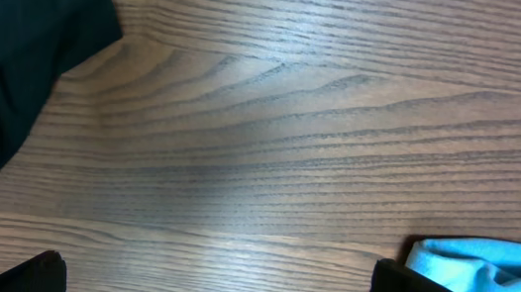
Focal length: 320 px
1. If the hand keeps moving straight where it points, how far until the fingertips are level with the black garment near column 0, row 32? I need it in cm. Tell me briefly.
10.4 cm in the pointing direction.
2. I need to know whether the blue garment near column 484, row 268 is less than 50 cm from the hand's fingertips. (yes/no)
yes
3. In the image seen by the wrist camera, must the arm shift upward or downward to aim at the black garment near column 0, row 32? Tell me briefly.
The gripper should go up.
4. Is the black garment near column 0, row 32 leftwards compared to the claw? (yes/no)
yes
